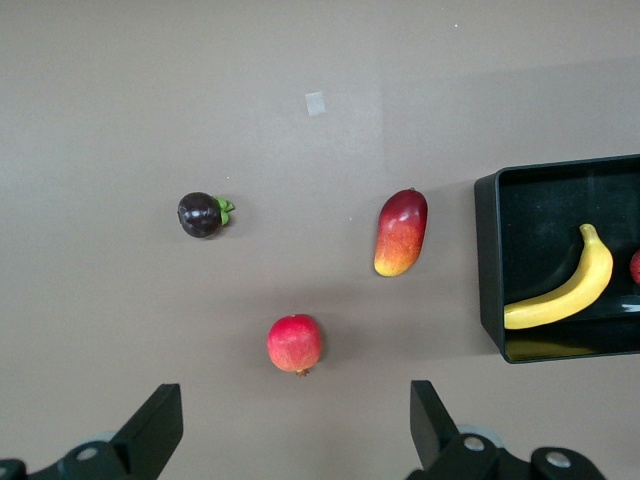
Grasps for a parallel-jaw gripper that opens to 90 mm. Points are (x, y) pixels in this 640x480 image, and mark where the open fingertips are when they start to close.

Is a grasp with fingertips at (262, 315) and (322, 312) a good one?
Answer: No

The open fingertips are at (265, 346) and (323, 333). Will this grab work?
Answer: Yes

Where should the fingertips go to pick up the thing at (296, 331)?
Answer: [[264, 333], [325, 350]]

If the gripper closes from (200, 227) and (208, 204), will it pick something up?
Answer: No

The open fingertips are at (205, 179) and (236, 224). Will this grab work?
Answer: No

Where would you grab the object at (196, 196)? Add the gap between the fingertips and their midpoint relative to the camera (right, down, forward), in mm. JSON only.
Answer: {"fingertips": [[197, 184], [210, 243]], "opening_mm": 84, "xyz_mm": [-167, -42, 543]}

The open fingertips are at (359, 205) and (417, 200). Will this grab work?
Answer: No

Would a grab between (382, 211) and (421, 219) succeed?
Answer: No

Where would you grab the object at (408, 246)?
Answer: [[370, 228], [429, 235]]

